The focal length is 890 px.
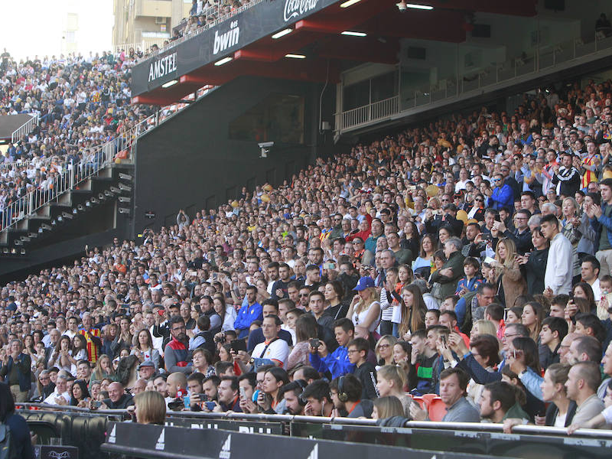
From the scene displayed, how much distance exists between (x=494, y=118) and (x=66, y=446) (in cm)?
1369

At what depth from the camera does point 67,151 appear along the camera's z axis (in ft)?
107

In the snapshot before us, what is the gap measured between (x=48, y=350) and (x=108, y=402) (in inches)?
253

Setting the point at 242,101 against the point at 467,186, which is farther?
the point at 242,101

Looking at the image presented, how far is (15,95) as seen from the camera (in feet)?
129

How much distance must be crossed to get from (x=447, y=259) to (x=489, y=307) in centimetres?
274

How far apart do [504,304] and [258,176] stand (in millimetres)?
19493

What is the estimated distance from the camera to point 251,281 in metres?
14.8

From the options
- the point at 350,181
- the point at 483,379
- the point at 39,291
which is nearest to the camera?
the point at 483,379

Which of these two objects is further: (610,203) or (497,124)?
(497,124)

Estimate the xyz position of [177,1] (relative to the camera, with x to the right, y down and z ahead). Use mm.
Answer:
(-9298, -16472, 64086)

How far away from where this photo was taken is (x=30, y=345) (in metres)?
17.0

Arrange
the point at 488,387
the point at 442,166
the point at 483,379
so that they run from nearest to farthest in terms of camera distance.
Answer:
1. the point at 488,387
2. the point at 483,379
3. the point at 442,166

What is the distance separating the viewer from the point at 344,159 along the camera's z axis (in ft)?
79.7

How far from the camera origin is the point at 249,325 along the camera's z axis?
41.1 ft

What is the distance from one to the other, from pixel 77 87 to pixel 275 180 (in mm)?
12898

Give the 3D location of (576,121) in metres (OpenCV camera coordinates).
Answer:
(4.64, -1.86, 15.26)

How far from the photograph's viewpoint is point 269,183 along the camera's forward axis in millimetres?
28714

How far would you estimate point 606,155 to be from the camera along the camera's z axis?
11916 millimetres

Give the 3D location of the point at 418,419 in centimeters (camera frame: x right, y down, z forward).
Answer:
(78, 133, 620)

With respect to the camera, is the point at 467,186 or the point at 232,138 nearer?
the point at 467,186

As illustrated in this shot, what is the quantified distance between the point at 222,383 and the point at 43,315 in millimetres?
14150

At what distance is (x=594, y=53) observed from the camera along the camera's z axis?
18682 mm
